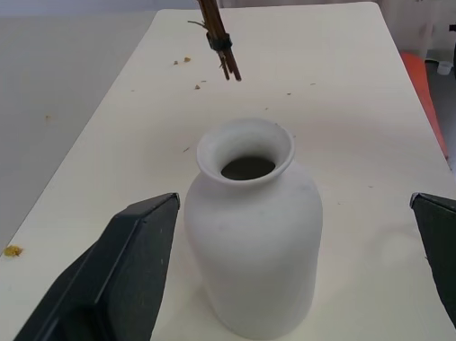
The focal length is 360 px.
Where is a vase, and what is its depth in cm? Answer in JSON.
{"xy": [255, 240], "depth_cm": 16.6}
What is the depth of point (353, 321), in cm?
23.5
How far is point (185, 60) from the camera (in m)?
0.496
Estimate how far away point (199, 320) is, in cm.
24.3
